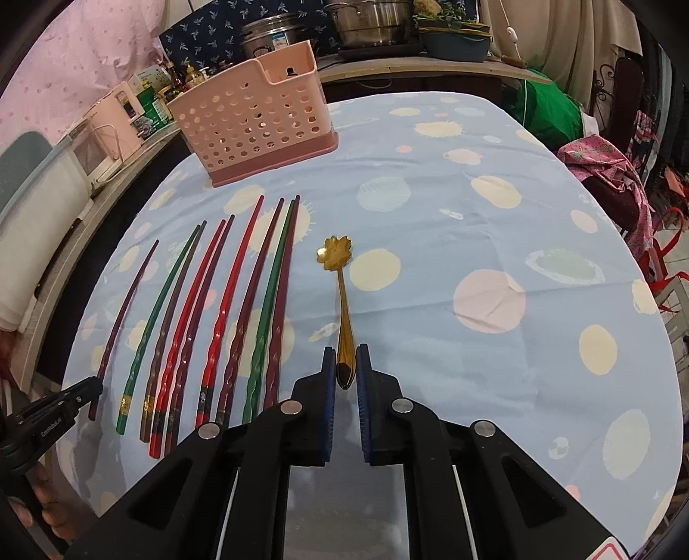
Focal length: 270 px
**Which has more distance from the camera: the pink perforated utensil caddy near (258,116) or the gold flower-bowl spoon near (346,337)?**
The pink perforated utensil caddy, it's more distant.

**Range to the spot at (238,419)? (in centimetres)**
About 14.4cm.

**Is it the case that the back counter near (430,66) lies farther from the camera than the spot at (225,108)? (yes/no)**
yes

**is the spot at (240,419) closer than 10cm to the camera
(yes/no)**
no

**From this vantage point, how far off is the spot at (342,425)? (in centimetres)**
It's 13.1cm away.

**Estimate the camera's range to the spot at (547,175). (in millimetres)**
Somewhere near 204mm.

